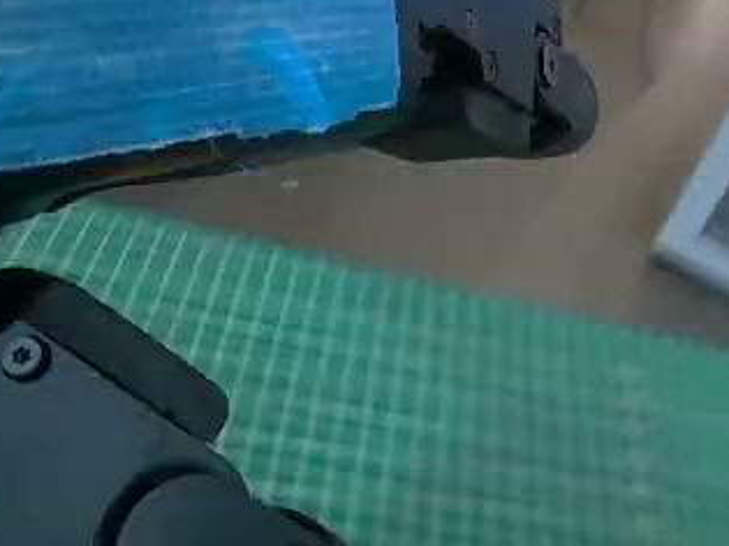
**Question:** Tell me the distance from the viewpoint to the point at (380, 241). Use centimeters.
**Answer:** 136.0 centimeters.

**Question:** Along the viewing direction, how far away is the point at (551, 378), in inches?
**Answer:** 14.5 inches.

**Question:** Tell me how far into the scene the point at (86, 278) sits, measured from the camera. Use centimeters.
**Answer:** 35.7 centimeters.

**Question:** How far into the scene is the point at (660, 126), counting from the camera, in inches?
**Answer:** 69.2 inches.

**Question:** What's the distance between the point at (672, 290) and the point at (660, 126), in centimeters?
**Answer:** 48.0 centimeters.

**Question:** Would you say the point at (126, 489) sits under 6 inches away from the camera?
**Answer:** Yep.

